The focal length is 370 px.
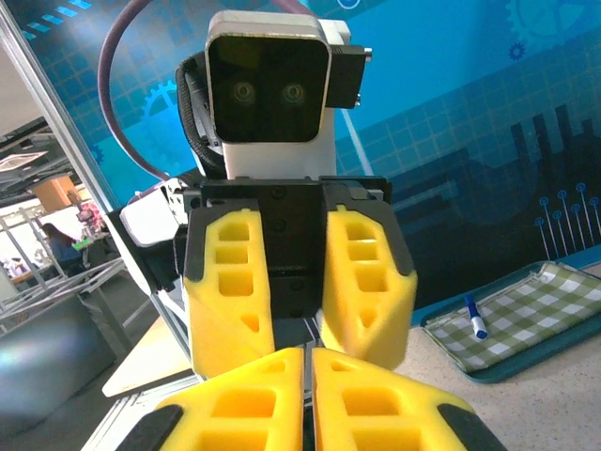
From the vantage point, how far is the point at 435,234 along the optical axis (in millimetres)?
771

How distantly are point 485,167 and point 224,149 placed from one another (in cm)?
70.0

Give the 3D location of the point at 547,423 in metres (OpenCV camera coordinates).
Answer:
(0.312, 0.246, 0.462)

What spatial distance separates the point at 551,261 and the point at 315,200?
0.756 meters

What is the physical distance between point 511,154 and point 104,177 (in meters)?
0.827

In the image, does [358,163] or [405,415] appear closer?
[405,415]

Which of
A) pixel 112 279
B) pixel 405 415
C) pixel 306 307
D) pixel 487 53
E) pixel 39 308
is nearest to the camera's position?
pixel 405 415

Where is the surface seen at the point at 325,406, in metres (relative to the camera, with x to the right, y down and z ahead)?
(0.004, 0.031, 0.064)

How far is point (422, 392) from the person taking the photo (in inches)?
2.65

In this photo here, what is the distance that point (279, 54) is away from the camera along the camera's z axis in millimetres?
124

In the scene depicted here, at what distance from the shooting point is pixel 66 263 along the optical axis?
165.33 inches

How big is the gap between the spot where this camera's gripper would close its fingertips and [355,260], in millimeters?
45

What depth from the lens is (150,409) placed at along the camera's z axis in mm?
872

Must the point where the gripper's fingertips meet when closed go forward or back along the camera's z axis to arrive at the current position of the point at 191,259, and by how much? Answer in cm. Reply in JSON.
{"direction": "forward", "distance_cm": 2.3}

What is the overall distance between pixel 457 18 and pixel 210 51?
699 millimetres

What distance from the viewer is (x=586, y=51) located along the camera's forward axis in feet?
2.178

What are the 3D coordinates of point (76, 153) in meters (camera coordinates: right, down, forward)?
(-0.450, -0.151, 0.727)

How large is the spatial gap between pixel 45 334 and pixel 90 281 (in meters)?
0.556

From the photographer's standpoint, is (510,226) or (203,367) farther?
(510,226)

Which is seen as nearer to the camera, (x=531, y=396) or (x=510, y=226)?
(x=531, y=396)

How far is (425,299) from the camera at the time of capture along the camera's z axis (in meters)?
0.814

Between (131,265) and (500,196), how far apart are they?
0.689m

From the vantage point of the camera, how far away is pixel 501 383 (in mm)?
541

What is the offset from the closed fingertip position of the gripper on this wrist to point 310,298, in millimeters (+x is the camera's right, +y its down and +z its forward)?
(3, -2, 80)

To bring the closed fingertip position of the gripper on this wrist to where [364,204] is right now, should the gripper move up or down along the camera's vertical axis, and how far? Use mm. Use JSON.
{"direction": "up", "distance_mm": 45}

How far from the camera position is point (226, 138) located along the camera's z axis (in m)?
0.146

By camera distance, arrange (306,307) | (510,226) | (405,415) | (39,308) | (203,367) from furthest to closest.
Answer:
1. (39,308)
2. (510,226)
3. (306,307)
4. (203,367)
5. (405,415)
